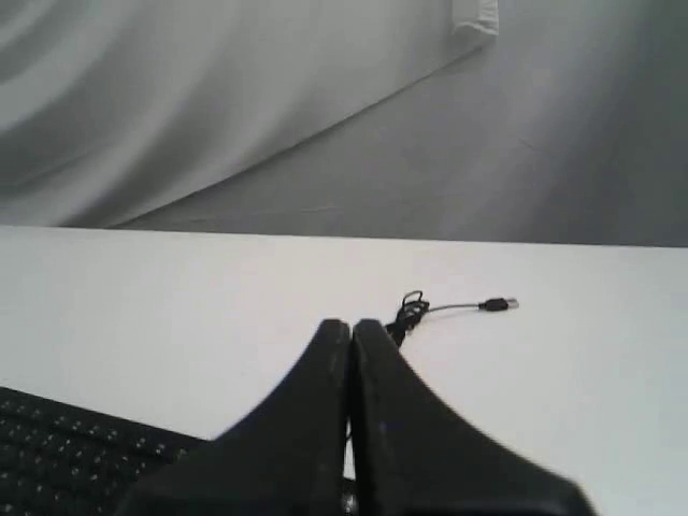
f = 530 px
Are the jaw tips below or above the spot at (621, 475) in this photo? Above
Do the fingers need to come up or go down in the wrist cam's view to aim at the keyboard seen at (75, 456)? Down
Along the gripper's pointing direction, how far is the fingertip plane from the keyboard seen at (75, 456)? About 21.9cm
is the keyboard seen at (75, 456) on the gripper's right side No
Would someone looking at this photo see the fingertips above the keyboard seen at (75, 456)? Yes
